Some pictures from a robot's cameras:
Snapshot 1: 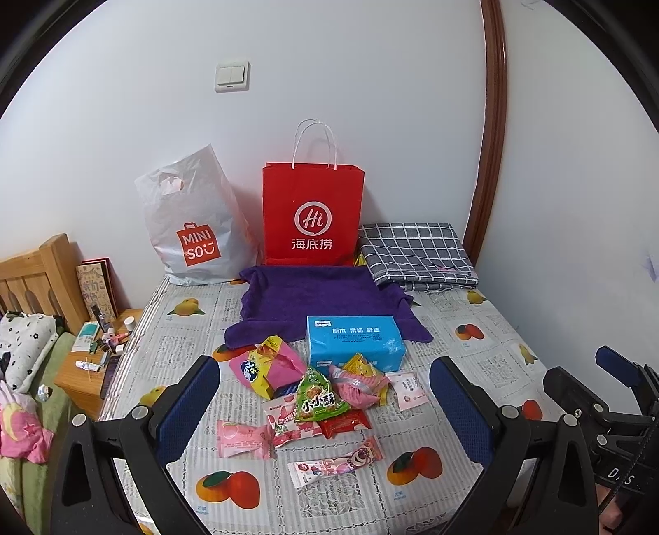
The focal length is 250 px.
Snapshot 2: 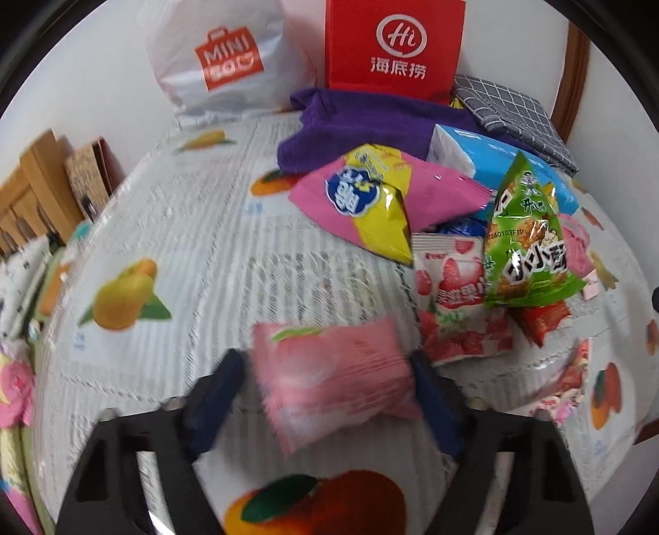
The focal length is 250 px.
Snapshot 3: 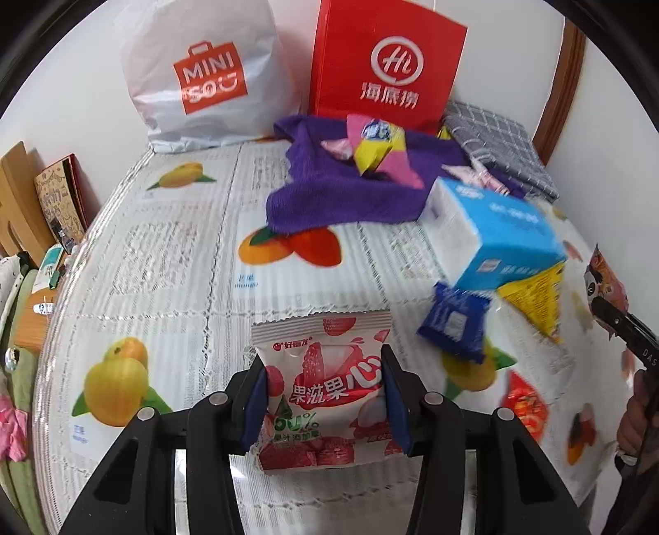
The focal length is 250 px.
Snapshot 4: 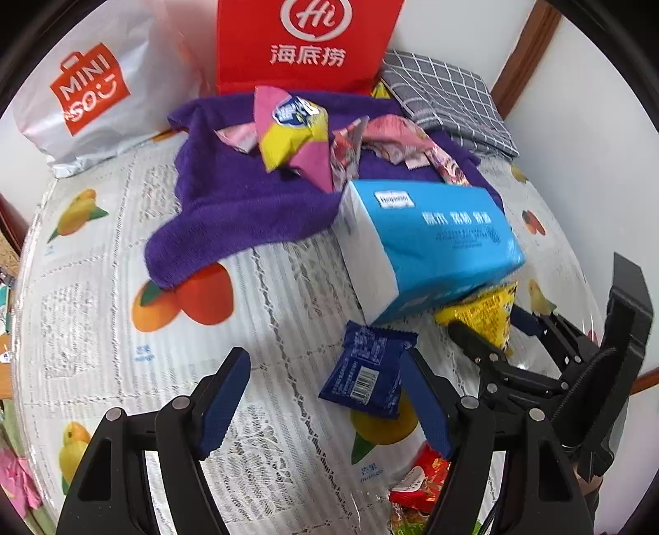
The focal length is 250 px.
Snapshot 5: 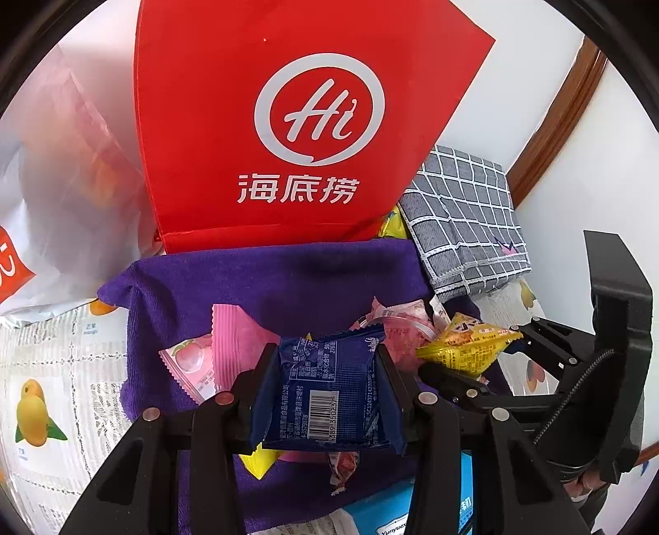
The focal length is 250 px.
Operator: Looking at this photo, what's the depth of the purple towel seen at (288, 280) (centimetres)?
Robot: Looks like 23.1 cm.
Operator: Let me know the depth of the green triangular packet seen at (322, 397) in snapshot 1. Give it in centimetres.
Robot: The green triangular packet seen at (322, 397) in snapshot 1 sits about 29.7 cm away.
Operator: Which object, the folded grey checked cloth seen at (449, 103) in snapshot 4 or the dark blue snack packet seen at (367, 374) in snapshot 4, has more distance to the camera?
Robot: I'd go with the folded grey checked cloth.
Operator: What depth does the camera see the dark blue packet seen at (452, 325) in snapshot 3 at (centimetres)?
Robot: Close to 15.8 cm.
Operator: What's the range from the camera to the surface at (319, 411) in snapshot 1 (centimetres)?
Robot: Looks like 29.1 cm.
